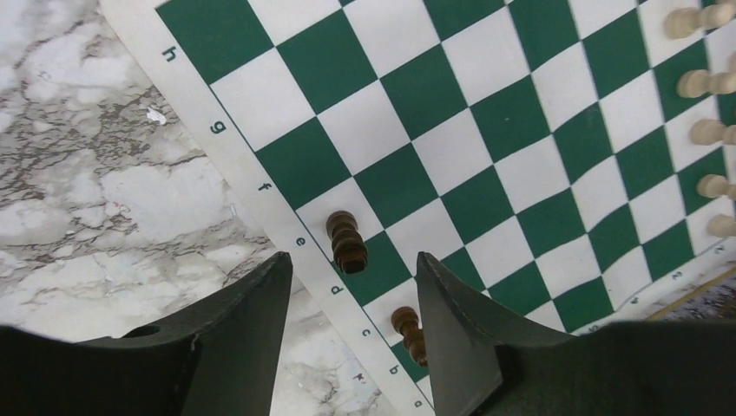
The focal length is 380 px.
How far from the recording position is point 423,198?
0.712 ft

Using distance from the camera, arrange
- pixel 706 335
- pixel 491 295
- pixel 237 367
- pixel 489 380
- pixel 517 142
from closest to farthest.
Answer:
pixel 706 335
pixel 489 380
pixel 237 367
pixel 517 142
pixel 491 295

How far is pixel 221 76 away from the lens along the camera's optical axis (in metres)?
0.18

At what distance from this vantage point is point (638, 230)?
10.05 inches

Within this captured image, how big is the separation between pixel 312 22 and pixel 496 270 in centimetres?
18.0

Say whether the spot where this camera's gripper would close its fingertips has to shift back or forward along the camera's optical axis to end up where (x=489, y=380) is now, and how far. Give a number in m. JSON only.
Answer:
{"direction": "back", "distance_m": 0.090}

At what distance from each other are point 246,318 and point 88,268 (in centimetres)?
15.8

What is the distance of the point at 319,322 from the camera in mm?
231

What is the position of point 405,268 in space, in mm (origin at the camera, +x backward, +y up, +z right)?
(-229, -34, 21)

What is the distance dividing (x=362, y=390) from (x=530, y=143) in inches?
7.56

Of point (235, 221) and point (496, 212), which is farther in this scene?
point (496, 212)

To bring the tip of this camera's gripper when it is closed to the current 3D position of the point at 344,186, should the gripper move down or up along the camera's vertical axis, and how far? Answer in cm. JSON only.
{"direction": "up", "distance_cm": 3.3}

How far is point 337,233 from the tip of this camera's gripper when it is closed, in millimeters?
37

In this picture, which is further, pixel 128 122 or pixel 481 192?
pixel 481 192

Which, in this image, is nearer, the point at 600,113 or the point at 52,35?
the point at 52,35

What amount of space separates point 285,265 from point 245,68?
104 millimetres

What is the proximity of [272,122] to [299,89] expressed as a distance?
0.02 meters

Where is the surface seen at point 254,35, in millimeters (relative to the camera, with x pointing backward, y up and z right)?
(-176, 83, -55)

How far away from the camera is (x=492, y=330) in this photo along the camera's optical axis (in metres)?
0.07

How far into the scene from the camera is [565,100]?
21.5cm

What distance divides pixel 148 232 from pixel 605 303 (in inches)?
11.79

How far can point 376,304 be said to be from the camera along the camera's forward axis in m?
0.23

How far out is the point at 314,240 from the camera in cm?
21.3

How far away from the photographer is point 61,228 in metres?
0.19

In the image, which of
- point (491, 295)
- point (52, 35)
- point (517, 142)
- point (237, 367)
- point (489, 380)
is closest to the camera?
point (489, 380)

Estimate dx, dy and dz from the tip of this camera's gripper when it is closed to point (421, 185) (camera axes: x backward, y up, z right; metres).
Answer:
(-0.065, 0.034, 0.035)

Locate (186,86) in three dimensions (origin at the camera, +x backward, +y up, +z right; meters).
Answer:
(-0.177, 0.060, -0.088)
